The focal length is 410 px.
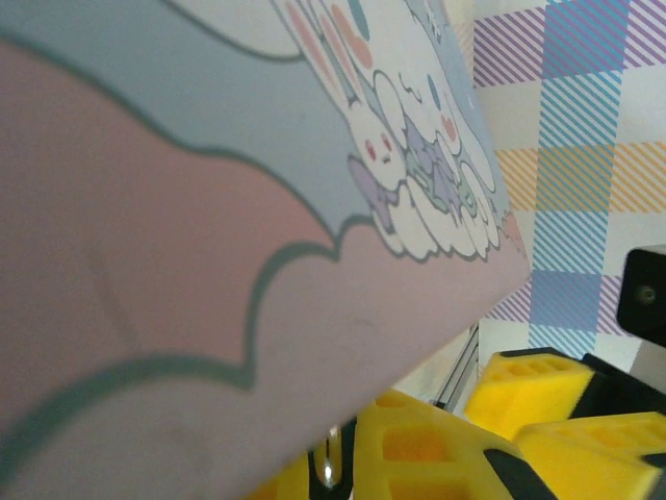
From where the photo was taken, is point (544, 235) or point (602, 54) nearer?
point (602, 54)

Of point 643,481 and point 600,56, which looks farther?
point 600,56

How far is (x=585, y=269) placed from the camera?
0.57 metres

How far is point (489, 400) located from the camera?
0.550 feet

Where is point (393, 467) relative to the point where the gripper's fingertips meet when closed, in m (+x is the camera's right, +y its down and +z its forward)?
(0.009, -0.004, -0.034)

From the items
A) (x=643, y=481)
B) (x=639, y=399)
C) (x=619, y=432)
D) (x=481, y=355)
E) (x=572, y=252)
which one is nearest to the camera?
(x=643, y=481)

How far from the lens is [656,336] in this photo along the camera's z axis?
18.1 centimetres

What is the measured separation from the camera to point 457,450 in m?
0.06

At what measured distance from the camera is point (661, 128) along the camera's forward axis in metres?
0.49

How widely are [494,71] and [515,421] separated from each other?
1.722ft

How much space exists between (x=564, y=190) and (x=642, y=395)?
446 millimetres

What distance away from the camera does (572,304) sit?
587 millimetres

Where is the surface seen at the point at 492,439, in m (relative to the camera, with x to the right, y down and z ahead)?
(0.027, 0.030, 0.066)

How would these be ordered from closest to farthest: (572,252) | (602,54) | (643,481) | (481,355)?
(643,481) < (602,54) < (572,252) < (481,355)

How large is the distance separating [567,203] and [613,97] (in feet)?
0.46

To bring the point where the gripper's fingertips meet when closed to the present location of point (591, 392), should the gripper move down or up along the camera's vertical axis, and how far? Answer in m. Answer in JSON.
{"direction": "down", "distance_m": 0.029}

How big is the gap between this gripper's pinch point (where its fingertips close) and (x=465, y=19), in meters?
0.51

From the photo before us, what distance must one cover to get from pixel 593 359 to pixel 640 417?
5.1cm

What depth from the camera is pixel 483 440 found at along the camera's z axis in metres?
0.07

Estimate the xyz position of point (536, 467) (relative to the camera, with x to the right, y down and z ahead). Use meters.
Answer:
(0.070, 0.072, 0.136)

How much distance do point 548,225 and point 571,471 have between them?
0.52 meters

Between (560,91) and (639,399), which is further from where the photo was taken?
(560,91)

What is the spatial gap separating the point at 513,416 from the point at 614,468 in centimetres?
4.8

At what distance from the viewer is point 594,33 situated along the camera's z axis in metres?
0.49

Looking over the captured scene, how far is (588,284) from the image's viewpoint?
570 mm

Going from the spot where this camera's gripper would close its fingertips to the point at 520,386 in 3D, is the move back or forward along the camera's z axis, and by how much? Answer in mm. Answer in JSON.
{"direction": "forward", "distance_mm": 78}

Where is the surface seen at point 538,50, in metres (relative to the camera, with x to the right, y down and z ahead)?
(0.277, -0.263, 0.529)
